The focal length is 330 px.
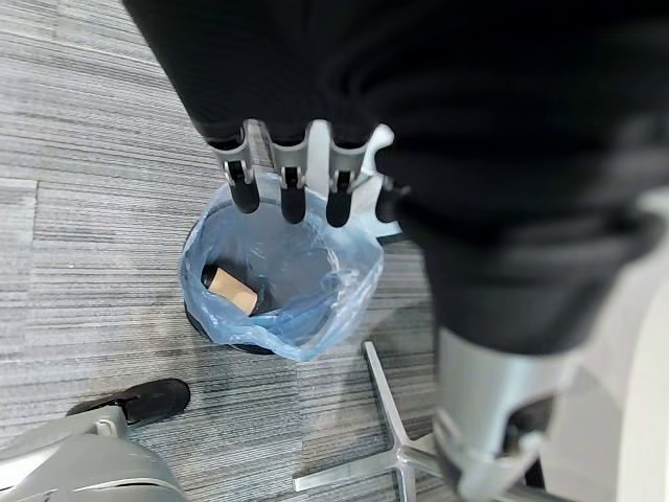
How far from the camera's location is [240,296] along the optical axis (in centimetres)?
49.7

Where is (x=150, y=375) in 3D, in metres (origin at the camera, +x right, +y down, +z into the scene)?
(-0.316, 0.176, 0.542)

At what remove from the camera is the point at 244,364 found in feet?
1.98

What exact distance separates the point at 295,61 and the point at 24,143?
0.71m

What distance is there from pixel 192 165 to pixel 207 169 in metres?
0.03

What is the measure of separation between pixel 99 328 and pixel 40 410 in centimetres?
13.5

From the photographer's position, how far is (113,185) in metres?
0.57

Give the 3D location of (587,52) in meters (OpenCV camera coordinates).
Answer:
(0.032, -0.028, 0.042)

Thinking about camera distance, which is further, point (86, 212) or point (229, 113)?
point (86, 212)

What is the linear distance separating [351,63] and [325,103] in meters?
0.02

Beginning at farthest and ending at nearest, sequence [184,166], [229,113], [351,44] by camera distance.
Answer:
[184,166] > [229,113] > [351,44]

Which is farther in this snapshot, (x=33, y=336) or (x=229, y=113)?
(x=33, y=336)

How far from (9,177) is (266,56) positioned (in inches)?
27.00

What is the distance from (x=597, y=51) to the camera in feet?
0.14

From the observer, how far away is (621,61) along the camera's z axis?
0.136ft

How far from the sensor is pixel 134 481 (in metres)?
0.20

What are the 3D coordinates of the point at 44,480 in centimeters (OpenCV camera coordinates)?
(-19.3, 13.7, 20.9)

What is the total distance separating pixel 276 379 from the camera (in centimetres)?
62.0

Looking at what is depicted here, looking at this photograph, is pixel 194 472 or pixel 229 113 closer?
pixel 229 113

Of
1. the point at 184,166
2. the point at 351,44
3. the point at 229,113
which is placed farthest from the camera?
the point at 184,166

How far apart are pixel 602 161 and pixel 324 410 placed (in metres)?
0.67

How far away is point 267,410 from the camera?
605 millimetres

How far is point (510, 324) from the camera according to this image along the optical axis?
0.215ft
